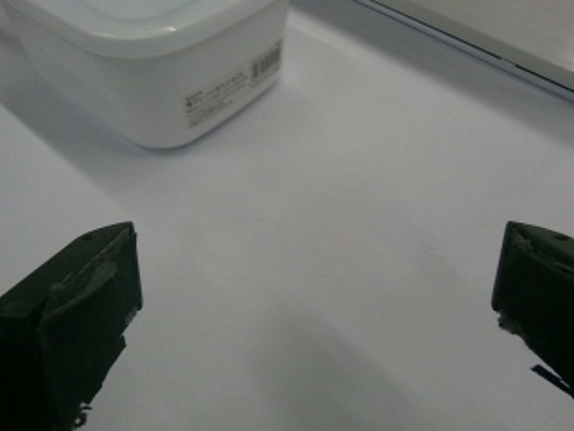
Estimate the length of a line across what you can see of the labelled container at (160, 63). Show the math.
True size ≈ 13.1 cm
Edge pixels: (40, 74), (278, 74)
Size in the image = 278 − 40 = 238 px
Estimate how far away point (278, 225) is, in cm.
17.3
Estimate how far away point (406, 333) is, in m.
0.146
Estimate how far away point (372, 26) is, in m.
0.276
